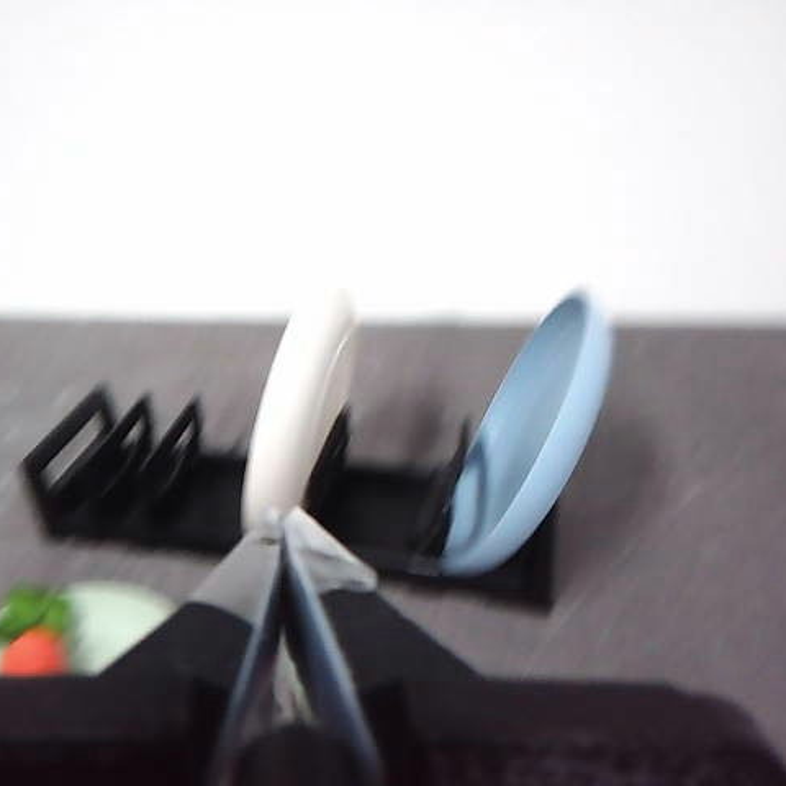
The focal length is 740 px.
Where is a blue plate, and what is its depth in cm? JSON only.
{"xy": [575, 372], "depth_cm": 40.5}
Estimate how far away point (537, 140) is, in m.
0.717
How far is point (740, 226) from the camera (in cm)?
71.1
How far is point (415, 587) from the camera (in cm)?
51.8
